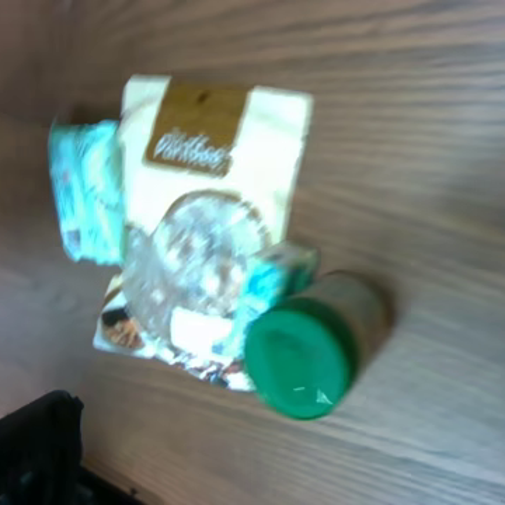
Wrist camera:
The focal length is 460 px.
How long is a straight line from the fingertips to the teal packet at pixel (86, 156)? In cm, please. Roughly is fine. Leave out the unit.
35

